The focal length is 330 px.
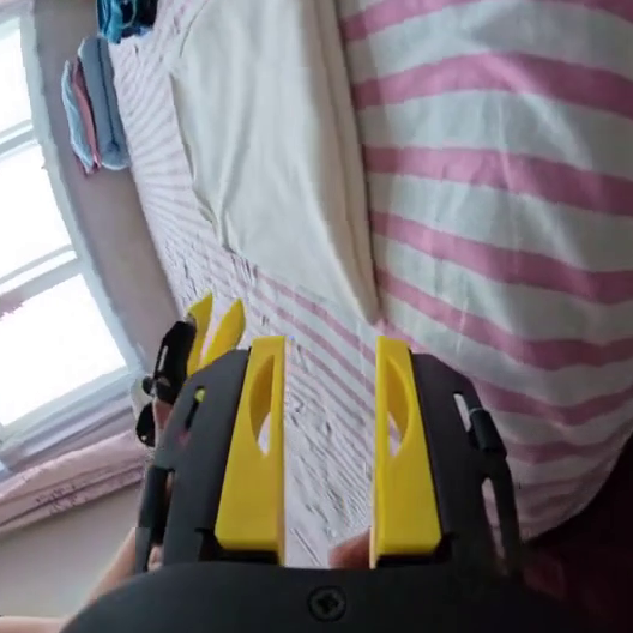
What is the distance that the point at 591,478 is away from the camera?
170 mm

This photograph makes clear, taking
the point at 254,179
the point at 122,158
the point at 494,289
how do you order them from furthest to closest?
1. the point at 122,158
2. the point at 254,179
3. the point at 494,289

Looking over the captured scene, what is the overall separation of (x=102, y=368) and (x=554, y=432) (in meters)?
2.805

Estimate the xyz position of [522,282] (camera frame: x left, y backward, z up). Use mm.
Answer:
(-85, -124, 16)

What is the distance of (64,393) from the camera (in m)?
2.166

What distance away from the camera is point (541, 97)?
88mm

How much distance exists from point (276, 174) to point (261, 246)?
0.102 metres

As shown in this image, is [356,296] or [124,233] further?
[124,233]

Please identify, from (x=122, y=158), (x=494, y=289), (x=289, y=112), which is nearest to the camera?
(x=494, y=289)

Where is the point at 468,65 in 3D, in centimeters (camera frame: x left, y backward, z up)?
(-5.7, -10.3, 9.9)

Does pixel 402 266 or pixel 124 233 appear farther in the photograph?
pixel 124 233

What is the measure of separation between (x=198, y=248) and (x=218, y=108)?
19.74 inches

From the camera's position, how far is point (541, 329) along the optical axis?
0.418 ft

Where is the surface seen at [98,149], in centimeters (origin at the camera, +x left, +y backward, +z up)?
(96.0, -122.0, 75.2)

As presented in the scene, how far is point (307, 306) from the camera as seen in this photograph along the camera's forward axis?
1.159 ft

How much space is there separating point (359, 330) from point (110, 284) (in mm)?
2071

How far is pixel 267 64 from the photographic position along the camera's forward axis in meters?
0.188

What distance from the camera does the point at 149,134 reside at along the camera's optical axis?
804 mm

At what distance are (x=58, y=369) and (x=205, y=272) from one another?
216.4 cm

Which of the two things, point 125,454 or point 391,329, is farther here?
point 125,454

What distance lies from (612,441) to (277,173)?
0.987ft

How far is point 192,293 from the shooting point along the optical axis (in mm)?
1145

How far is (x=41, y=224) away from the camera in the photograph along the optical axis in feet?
5.651
